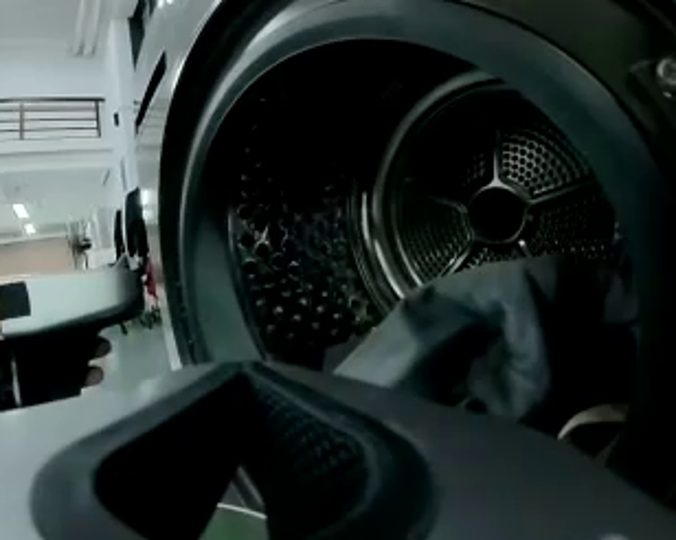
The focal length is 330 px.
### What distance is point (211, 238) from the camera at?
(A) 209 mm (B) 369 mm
(B) 369 mm

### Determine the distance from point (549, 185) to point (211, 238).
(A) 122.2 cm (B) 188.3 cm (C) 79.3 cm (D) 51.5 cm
(D) 51.5 cm

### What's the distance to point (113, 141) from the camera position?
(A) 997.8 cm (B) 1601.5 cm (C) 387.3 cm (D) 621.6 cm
(C) 387.3 cm

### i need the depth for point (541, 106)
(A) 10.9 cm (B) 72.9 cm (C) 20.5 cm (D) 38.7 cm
(A) 10.9 cm

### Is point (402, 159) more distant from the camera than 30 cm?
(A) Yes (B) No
(A) Yes

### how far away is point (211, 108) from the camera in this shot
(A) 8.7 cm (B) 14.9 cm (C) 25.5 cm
(C) 25.5 cm

